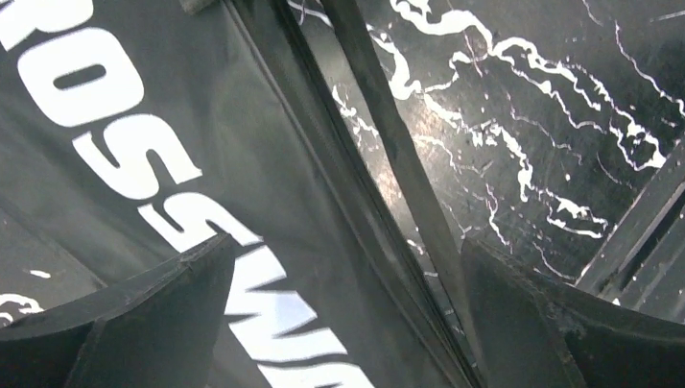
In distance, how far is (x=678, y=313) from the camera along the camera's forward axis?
295 mm

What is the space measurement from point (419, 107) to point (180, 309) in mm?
184

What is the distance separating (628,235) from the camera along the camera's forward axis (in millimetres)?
280

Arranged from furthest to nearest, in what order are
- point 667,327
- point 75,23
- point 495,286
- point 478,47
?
point 478,47 > point 75,23 > point 495,286 > point 667,327

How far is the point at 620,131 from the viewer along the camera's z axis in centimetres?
26.4

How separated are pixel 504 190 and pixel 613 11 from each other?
0.128 meters

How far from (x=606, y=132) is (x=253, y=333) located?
25.6 cm

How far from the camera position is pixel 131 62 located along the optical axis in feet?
0.689

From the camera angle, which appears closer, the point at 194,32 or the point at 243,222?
the point at 194,32

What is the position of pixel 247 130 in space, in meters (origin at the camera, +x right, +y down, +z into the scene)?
(-0.051, -0.034, 0.225)

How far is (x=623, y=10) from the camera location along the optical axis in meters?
0.250

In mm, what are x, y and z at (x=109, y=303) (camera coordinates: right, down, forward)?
(-47, 22, 85)

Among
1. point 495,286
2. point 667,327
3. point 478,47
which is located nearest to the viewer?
point 667,327

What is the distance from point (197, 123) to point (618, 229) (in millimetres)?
277

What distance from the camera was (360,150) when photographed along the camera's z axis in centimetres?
24.6

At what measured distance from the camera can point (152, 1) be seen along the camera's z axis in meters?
0.205

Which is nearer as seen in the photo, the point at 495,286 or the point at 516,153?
the point at 495,286

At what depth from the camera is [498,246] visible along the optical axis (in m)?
0.268

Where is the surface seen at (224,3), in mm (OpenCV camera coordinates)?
(-59, -96, 210)

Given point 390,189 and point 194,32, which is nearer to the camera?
point 194,32

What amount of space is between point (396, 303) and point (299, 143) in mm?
117

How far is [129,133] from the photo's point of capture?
0.218 m

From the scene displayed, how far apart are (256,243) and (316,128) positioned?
0.242 feet
